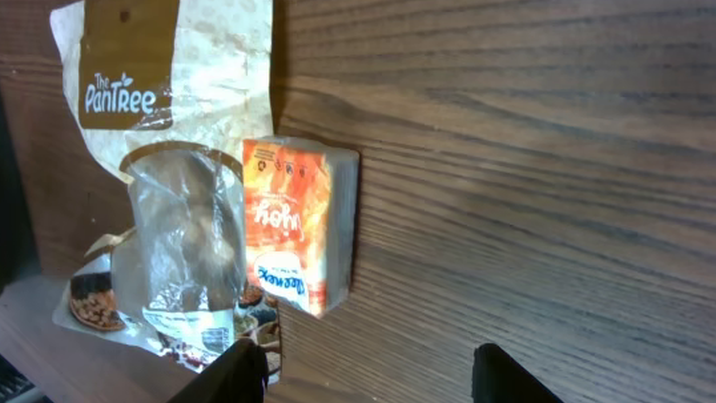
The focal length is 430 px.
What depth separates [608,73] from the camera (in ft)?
0.434

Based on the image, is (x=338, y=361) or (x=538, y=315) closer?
(x=538, y=315)

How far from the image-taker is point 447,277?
0.183m

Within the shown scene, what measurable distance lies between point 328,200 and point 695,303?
134 mm

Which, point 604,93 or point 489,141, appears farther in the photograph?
point 489,141

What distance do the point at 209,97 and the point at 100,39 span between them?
71 mm

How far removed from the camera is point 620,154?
13.6 cm

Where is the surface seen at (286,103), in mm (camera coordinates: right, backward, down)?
(-34, -211, -48)

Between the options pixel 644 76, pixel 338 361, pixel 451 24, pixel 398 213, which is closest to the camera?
pixel 644 76

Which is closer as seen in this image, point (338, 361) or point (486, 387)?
point (486, 387)

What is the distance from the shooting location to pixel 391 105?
17.9cm

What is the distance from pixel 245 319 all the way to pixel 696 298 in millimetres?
207

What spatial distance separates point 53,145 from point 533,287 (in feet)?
1.275

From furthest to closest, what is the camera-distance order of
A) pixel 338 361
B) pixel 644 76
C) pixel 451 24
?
pixel 338 361
pixel 451 24
pixel 644 76

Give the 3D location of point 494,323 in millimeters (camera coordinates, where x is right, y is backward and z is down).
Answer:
(57, -176, 51)

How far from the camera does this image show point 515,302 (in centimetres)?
16.8

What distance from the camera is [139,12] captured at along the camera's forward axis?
0.661ft

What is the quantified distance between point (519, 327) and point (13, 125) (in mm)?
463

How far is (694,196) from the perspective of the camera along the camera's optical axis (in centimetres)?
12.7

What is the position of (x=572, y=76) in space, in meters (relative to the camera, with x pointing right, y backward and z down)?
(0.071, -0.138, -0.041)

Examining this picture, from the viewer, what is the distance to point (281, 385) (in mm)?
271

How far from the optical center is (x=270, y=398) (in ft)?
0.923

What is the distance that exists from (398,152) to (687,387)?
0.134 m
